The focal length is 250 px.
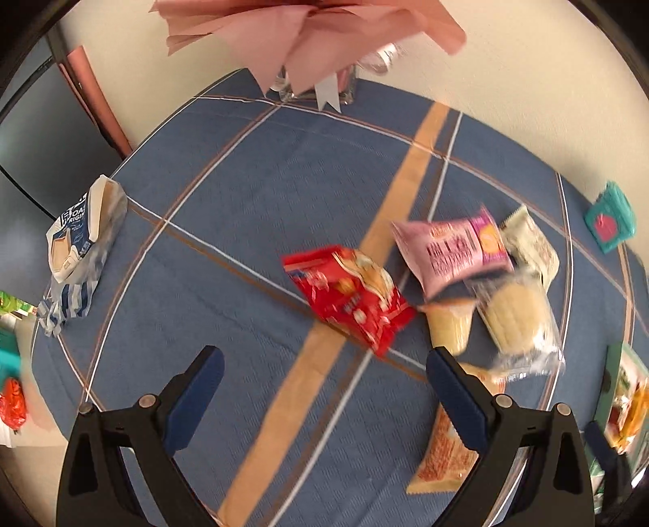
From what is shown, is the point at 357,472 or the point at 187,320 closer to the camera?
the point at 357,472

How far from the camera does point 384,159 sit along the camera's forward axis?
24.3 cm

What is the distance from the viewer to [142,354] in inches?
6.93

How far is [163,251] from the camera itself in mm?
212

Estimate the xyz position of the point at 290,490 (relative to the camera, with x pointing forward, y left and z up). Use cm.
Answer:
(13.7, 2.5, -16.2)

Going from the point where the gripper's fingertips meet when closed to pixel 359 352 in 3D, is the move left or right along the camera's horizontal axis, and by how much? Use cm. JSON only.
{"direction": "right", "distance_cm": 2.7}

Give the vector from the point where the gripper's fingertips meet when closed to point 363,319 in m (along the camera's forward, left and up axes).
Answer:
(0.006, -0.023, 0.012)

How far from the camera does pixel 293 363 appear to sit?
0.570ft

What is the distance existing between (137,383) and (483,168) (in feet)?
1.449

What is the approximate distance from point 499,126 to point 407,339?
1.232 feet

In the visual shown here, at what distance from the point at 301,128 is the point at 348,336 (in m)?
0.248

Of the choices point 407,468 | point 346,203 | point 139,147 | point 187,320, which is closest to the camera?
point 407,468

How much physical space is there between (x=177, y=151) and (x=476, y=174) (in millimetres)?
388

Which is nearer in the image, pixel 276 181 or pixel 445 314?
pixel 445 314

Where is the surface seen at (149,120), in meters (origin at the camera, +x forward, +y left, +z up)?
(0.813, 0.857, 0.780)

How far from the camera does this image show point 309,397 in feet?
0.541

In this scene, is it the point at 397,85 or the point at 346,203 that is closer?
the point at 346,203

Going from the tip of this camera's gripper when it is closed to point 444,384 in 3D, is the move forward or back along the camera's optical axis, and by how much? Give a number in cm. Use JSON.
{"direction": "back", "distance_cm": 4.4}

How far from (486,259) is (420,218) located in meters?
0.075

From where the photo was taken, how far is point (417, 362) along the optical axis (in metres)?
0.172

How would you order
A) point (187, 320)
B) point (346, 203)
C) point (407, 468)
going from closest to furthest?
1. point (407, 468)
2. point (187, 320)
3. point (346, 203)

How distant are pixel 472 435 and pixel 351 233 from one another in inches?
7.02

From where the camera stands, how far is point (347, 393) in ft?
0.542

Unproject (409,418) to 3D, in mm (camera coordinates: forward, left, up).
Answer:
(156, -64, -105)

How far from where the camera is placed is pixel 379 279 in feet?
0.483

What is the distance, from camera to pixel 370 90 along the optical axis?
0.306 meters

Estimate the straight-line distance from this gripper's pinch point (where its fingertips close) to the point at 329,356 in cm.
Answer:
5.0
